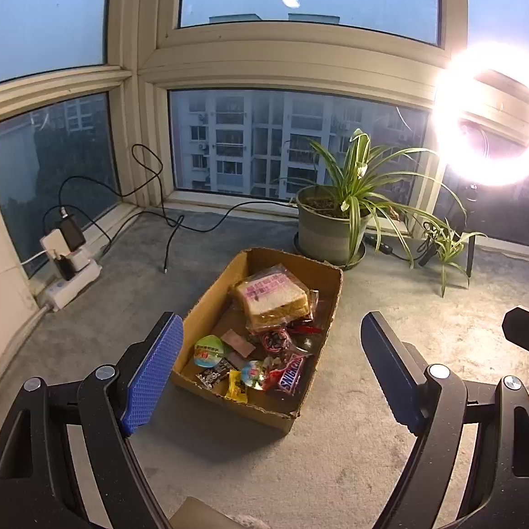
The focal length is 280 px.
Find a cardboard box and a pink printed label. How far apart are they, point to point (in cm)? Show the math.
Cardboard box: pixel (205, 302), depth ≈ 37.2 cm
Pink printed label: pixel (264, 288), depth ≈ 39.2 cm
Difference in the image plane ≈ 8.3 cm
Depth difference = 39.2 - 37.2 = 2.0 cm
Distance = √(difference in the image plane² + depth difference²) = √(8.3² + 2.0²) = 8.5 cm
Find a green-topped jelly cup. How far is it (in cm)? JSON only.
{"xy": [210, 349], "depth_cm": 33.7}
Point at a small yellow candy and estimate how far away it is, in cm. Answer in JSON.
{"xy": [238, 385], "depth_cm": 30.5}
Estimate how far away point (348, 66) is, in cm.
46.5
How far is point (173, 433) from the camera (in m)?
0.255
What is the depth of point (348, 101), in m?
0.556
